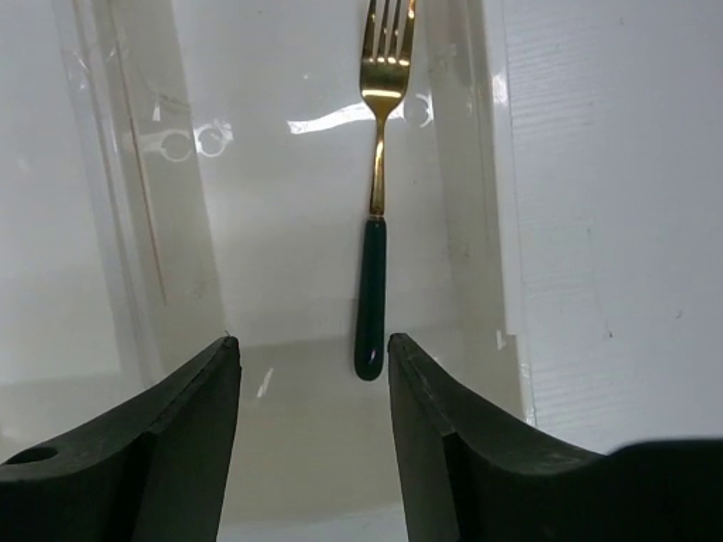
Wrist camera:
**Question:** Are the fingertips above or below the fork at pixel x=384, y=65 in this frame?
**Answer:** In the frame, the fingertips are below the fork at pixel x=384, y=65.

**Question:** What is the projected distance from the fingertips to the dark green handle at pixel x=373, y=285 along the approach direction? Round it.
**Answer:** Something like 10 cm.

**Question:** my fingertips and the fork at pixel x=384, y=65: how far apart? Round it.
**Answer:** About 17 cm.

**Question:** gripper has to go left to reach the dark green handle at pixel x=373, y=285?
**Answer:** no

